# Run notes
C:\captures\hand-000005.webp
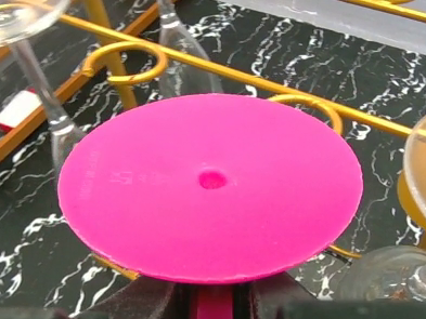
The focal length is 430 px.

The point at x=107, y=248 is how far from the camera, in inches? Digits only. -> 3.7
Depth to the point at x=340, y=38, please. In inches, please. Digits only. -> 26.9
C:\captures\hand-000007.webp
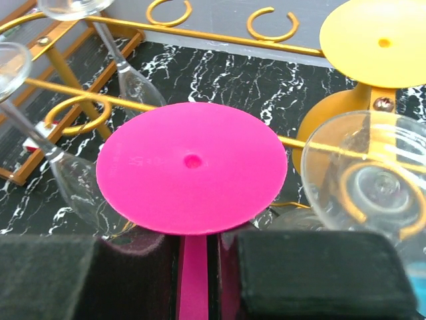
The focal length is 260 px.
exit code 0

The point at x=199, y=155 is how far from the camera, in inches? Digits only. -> 4.2
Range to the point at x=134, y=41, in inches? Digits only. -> 27.4
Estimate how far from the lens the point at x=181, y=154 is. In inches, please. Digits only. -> 4.3
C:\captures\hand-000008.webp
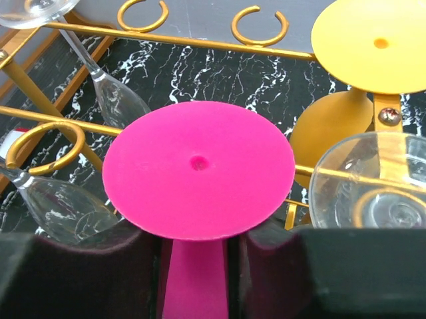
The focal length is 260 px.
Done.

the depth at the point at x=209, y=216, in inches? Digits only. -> 3.4
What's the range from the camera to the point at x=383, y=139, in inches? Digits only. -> 4.2
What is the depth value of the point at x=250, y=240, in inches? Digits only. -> 3.1
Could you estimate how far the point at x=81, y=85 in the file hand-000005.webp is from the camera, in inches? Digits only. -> 26.6
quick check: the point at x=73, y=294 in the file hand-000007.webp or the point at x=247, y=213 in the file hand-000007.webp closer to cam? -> point at x=73, y=294 in the file hand-000007.webp
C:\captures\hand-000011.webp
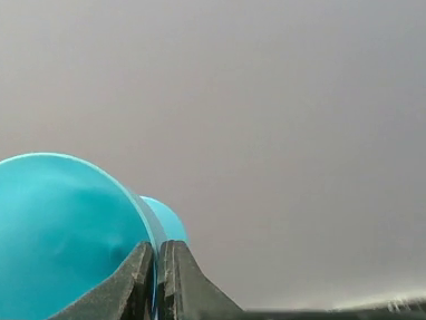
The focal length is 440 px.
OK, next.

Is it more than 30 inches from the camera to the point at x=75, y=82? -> no
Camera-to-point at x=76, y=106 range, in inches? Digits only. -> 25.1
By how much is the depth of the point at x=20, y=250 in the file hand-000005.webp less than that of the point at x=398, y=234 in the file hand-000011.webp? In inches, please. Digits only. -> 7.1
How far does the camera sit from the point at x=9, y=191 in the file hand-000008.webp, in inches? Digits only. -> 19.5
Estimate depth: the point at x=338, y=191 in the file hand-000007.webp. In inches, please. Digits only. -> 3.9
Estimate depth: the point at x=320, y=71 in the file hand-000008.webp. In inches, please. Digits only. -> 22.7
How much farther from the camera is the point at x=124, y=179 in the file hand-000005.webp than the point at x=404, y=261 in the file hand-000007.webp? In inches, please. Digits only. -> 1.0
